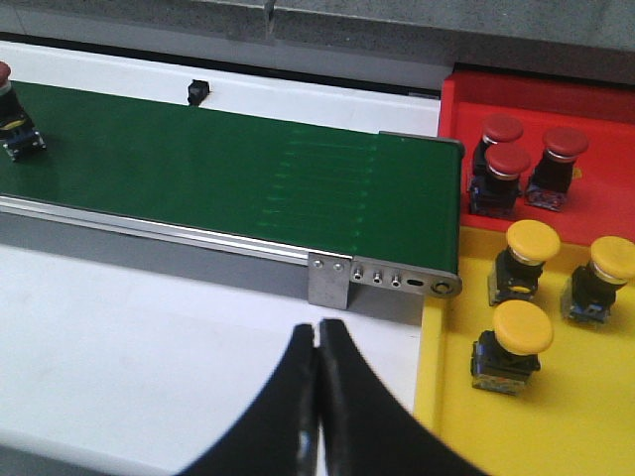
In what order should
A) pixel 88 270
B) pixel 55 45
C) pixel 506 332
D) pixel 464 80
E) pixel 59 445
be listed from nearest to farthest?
pixel 506 332, pixel 59 445, pixel 88 270, pixel 464 80, pixel 55 45

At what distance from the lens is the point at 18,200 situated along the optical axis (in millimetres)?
400

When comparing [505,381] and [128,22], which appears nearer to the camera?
[505,381]

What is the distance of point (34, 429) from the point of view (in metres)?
0.348

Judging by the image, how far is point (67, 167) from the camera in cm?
42.6

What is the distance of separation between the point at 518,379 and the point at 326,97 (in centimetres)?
40.5

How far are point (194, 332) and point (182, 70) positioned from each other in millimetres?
397

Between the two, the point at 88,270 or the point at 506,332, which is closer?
the point at 506,332

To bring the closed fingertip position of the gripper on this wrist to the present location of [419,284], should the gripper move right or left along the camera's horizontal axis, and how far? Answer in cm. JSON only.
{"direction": "right", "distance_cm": 7.4}

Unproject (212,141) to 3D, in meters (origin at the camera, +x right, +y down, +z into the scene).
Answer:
(-0.093, -0.078, 0.448)

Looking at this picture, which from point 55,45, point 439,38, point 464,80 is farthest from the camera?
point 55,45

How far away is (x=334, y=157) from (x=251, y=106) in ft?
0.702

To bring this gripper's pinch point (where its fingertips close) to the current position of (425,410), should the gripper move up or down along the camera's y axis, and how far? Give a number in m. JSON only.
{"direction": "down", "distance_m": 0.091}

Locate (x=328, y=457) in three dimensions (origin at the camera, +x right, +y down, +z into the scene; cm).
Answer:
(0.2, 3.8, 8.2)

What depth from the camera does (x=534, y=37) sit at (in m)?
0.525

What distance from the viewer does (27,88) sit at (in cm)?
50.2

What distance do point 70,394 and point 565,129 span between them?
465mm

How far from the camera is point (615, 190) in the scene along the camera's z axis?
0.501 metres

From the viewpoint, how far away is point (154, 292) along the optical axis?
1.394 ft

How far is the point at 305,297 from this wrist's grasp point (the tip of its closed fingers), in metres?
0.306

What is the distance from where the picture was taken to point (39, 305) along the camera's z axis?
0.416 metres

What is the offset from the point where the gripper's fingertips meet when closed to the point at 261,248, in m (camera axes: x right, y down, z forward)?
(-0.044, -0.015, 0.257)

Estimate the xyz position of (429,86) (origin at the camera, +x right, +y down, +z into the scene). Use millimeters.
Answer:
(143, -174, 612)

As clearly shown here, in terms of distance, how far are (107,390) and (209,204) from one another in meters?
0.158

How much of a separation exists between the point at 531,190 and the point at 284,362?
44.3 centimetres

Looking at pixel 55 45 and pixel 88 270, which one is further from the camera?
pixel 55 45

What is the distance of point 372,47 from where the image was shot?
0.575m
